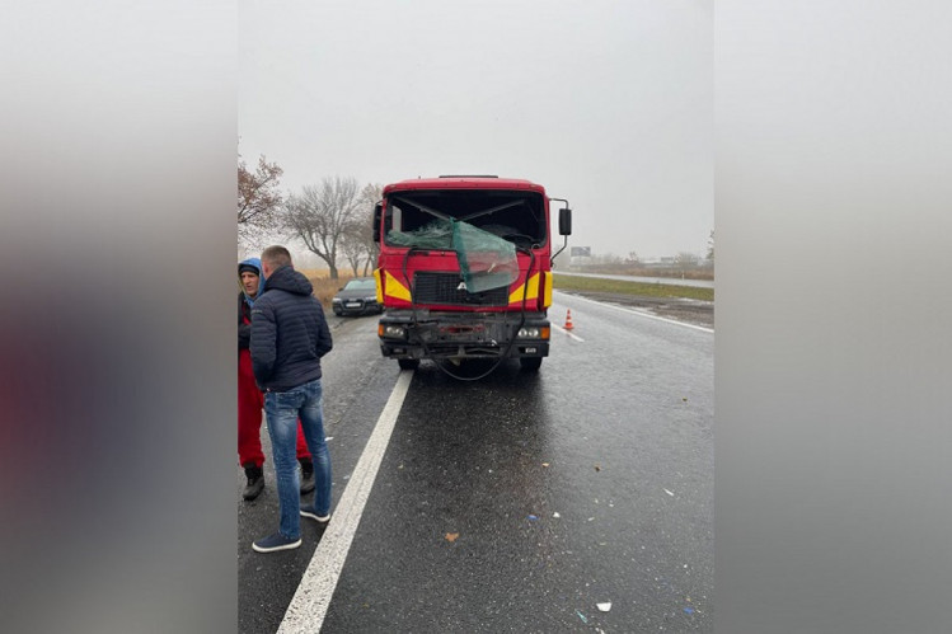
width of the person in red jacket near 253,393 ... 0.57 m
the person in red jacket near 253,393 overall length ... 1.98 m
